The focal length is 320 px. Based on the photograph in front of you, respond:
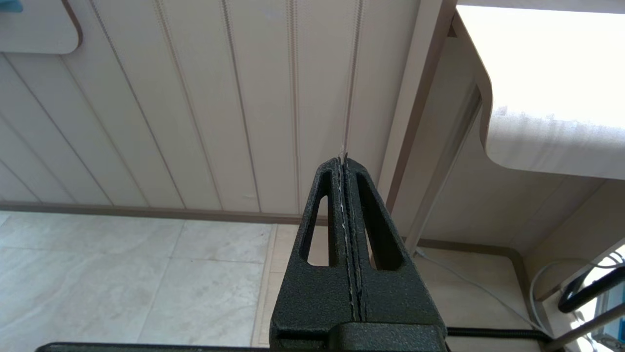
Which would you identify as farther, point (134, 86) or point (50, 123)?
point (50, 123)

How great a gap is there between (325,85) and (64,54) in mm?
556

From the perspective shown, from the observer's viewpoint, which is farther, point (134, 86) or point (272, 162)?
point (272, 162)

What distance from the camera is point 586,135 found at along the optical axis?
272mm

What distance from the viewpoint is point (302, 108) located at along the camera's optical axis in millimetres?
707

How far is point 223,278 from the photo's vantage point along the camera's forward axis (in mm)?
924

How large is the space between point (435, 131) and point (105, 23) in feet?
2.286

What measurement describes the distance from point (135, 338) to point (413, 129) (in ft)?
2.804

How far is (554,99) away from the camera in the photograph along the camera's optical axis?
27.1 centimetres

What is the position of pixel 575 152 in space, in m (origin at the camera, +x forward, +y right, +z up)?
(0.280, 0.235, 0.026)

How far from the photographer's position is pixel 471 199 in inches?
33.54

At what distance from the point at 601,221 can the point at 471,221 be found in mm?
287

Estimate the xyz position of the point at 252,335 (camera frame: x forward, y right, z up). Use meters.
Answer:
(0.818, -0.156, -0.398)

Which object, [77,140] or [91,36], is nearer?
[91,36]

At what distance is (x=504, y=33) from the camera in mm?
337

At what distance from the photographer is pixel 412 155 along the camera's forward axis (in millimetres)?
725

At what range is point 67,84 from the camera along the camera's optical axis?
0.722m

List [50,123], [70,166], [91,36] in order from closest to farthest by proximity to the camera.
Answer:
1. [91,36]
2. [50,123]
3. [70,166]

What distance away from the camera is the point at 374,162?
2.632 ft

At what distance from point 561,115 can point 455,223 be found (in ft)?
2.401

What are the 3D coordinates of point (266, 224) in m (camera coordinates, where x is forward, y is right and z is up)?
(1.042, -0.150, -0.141)

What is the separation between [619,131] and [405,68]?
39.4 cm

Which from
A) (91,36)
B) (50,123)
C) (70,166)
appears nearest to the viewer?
(91,36)
